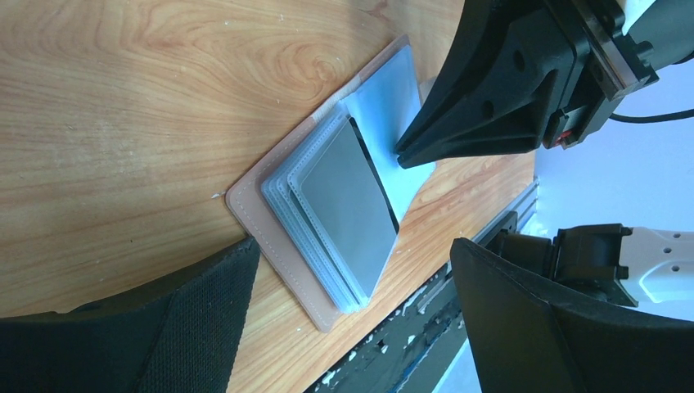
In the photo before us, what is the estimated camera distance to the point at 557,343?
7.0 cm

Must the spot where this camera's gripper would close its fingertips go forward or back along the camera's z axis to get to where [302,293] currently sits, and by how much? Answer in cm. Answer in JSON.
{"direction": "forward", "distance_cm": 3.1}

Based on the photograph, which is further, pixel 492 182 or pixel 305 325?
pixel 492 182

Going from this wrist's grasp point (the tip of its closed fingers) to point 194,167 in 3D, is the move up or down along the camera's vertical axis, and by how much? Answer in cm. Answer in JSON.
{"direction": "up", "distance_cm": 3.0}

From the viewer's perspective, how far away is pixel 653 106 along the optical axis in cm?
56.9

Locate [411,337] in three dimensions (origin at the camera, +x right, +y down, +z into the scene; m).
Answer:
(0.049, 0.116, 0.297)

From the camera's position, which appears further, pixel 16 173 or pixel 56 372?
pixel 16 173

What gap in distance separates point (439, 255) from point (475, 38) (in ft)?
0.692

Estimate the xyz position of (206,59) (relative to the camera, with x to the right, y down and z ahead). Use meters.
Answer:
(-0.053, -0.051, 0.126)

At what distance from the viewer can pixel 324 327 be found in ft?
0.649

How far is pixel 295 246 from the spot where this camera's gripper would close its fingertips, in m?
0.035

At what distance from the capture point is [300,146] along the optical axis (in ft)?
0.523

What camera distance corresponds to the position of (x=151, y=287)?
0.090 metres

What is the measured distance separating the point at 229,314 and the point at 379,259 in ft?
0.342

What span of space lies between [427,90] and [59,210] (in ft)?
0.768

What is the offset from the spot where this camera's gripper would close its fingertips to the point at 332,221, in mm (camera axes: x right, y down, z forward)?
(-9, -8, 19)

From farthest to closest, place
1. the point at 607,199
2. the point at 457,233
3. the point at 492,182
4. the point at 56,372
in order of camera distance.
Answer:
the point at 607,199 → the point at 492,182 → the point at 457,233 → the point at 56,372

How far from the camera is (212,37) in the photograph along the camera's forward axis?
127 mm

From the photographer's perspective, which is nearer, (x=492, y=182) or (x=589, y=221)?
(x=492, y=182)

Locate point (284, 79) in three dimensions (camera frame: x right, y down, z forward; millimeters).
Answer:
(-30, -53, 156)

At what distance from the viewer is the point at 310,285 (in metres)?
0.184

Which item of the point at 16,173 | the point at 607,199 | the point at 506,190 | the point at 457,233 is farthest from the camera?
the point at 607,199

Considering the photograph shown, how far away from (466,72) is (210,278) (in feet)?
0.475

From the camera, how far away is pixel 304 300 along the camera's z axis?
0.181 meters

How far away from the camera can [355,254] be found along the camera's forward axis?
18.5cm

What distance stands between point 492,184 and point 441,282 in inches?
6.40

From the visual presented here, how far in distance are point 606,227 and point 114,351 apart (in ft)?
1.484
